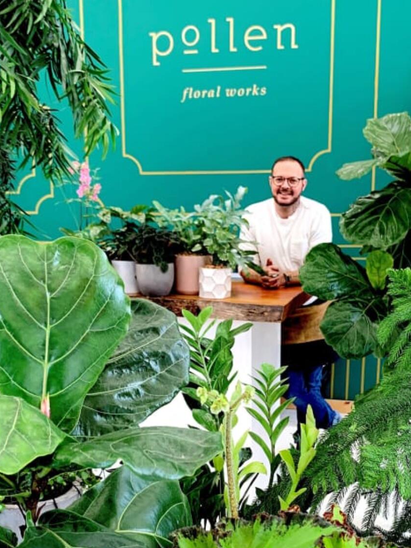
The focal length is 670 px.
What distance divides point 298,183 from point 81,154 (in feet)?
5.86

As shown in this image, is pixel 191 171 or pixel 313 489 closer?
pixel 313 489

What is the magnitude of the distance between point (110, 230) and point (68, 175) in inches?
52.2

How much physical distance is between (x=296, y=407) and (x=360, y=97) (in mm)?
1959

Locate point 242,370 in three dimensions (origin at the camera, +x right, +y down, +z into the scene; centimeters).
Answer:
(14, 37, 256)

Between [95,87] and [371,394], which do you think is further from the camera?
[95,87]

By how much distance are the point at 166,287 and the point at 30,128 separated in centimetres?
143

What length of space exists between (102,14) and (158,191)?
1.27 metres

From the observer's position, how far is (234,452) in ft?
1.55

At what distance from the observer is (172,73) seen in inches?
180

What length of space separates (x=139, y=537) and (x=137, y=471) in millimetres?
123

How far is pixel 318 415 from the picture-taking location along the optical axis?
3609mm

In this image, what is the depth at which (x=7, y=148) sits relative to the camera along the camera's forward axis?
127 centimetres

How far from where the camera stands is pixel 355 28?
13.8 ft

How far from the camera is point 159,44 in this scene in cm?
460

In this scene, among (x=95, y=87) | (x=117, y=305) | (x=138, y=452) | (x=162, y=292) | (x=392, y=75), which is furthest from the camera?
(x=392, y=75)

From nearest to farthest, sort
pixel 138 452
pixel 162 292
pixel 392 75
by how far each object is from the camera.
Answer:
pixel 138 452 → pixel 162 292 → pixel 392 75

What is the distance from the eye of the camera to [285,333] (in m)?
3.40

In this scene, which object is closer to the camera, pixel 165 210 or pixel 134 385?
pixel 134 385

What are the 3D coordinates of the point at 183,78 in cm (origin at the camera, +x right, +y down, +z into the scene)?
(-15, -130, 455)

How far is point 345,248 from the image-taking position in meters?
4.19

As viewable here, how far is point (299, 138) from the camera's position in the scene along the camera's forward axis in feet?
14.3

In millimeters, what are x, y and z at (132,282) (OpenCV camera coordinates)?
(-290, 35, 2664)
